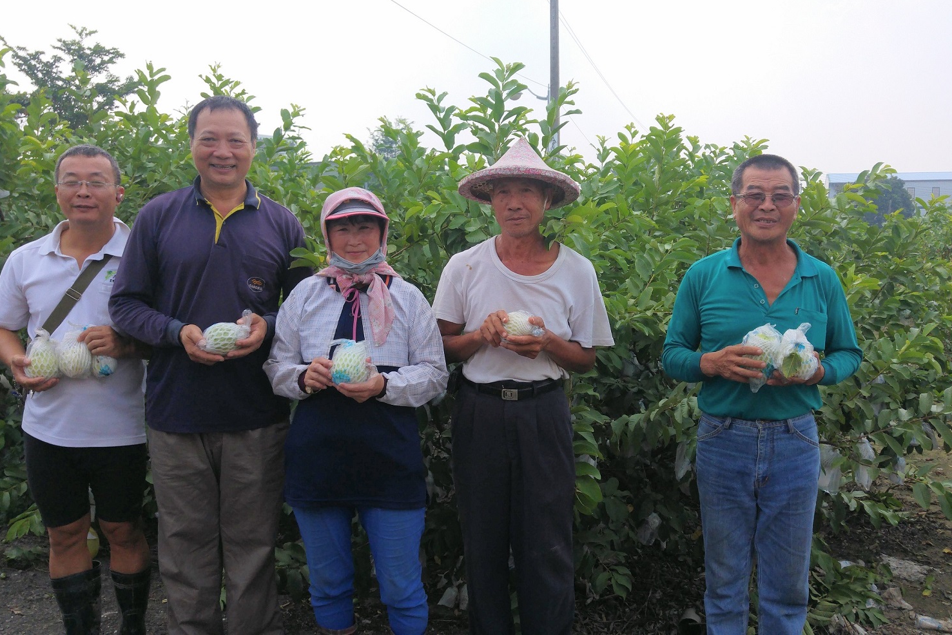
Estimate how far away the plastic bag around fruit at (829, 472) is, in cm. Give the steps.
Edges: (830, 445), (828, 493)
Actual span ≈ 18.7 cm
Span in the image = √((830 − 828)² + (493 − 445)²) = 48 px
Focal length ≈ 760 px
Distance = focal length × actual span / span in the image = 760 × 18.7 / 48 = 296.1 cm
